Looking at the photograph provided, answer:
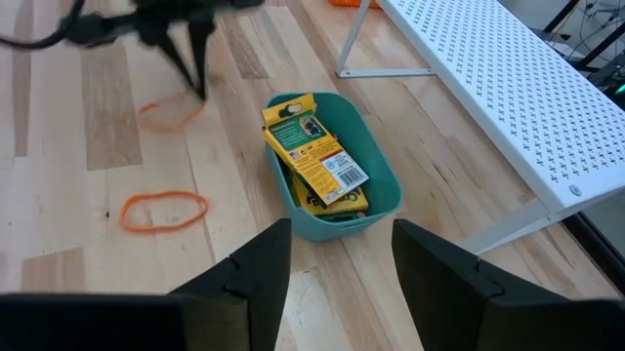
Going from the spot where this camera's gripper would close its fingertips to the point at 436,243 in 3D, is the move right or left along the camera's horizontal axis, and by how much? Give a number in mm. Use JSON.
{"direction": "right", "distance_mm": 22}

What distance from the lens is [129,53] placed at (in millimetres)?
391

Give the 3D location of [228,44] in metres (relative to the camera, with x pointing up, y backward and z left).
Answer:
(0.192, -0.453, 0.122)

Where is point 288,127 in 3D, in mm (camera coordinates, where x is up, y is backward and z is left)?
(52, -326, 25)

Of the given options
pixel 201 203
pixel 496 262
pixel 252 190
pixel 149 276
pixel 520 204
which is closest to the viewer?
pixel 149 276

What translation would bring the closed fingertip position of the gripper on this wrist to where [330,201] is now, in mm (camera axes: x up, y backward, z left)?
(-3, -186, -6)

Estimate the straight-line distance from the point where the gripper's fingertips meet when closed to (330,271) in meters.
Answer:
0.205

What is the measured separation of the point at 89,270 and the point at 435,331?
0.268 metres

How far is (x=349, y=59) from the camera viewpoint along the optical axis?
1.698 ft

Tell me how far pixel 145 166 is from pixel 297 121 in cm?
15.8

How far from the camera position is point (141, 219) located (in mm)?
279

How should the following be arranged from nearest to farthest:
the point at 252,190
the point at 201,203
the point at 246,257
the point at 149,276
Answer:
the point at 246,257 → the point at 149,276 → the point at 201,203 → the point at 252,190

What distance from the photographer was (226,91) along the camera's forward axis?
0.400 meters

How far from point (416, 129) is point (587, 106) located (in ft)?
0.624

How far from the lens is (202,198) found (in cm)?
30.7

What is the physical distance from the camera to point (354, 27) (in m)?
0.421

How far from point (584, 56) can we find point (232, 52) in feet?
11.987

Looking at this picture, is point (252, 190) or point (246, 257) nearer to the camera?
point (246, 257)

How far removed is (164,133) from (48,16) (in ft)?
0.759

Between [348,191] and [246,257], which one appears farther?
[348,191]

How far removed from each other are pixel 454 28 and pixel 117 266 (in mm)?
416

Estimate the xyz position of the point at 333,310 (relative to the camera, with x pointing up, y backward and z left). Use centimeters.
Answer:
(-11.8, -28.1, -1.8)

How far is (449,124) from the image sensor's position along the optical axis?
49.2 centimetres

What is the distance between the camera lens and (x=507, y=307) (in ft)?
0.173

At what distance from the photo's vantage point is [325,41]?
0.530 meters

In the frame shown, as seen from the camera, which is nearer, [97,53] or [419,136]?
[97,53]

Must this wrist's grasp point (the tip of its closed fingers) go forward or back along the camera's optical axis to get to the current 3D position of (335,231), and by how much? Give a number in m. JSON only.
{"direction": "forward", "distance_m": 0.175}
